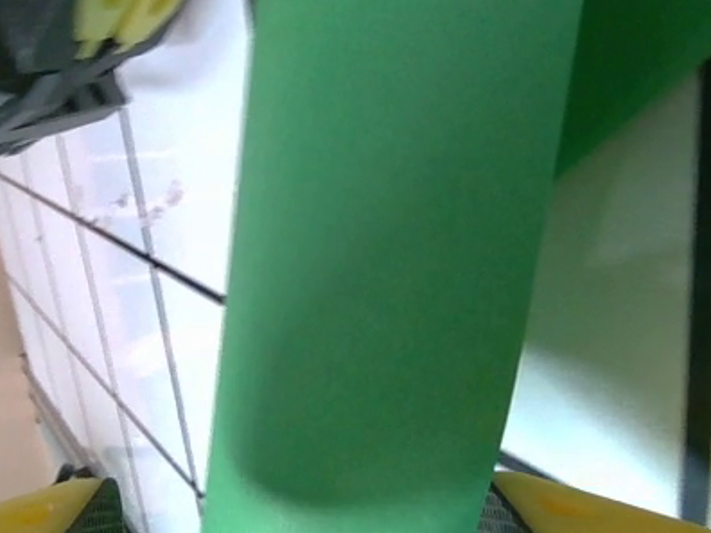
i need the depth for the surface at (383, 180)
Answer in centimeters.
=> Looks like 7.0 cm.
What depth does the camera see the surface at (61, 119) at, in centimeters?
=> That's 13.8 cm.
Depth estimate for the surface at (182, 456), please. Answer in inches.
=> It's about 11.6 in away.
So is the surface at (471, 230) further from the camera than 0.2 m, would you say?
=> No.
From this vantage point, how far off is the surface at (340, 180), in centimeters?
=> Depth: 7.0 cm.
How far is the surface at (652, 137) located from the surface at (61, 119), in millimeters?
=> Roughly 108 mm.
